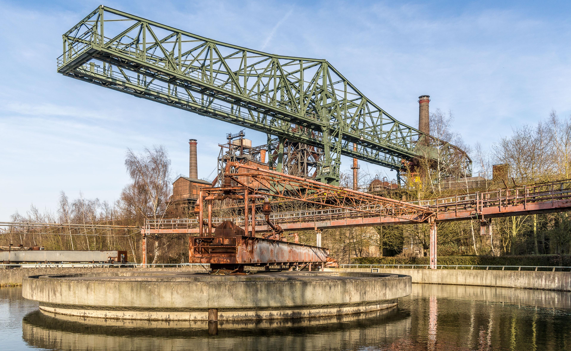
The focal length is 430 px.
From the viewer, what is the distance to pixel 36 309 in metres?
15.6

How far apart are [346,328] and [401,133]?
2378 inches

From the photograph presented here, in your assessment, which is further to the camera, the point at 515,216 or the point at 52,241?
the point at 52,241

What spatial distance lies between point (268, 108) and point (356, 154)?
19.8m

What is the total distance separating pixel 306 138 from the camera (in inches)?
2050

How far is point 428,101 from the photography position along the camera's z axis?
62594 millimetres

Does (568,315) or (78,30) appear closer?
(568,315)

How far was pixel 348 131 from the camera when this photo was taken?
55.8 m

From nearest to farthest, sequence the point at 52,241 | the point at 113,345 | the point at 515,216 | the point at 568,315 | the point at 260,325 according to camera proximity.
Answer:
the point at 113,345 → the point at 260,325 → the point at 568,315 → the point at 515,216 → the point at 52,241

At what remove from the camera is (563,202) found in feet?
82.4

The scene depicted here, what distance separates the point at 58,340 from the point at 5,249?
38681mm

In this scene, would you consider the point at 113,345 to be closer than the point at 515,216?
Yes

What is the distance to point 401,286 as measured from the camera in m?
15.5

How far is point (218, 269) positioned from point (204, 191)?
13.0 ft

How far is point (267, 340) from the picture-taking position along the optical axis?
9.88 meters

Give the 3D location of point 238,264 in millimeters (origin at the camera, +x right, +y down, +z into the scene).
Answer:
(-1787, 3382, 16188)

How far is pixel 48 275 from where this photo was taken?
17.4 m

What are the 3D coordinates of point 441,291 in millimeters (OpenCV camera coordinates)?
(8562, 6373, 23453)

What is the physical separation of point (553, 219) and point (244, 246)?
3337 cm

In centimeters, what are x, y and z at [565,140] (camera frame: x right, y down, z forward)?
(2402, -297, 3653)

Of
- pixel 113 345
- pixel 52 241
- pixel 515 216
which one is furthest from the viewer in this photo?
pixel 52 241

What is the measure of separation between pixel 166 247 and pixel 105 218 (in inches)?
616

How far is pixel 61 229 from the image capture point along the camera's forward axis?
194 ft
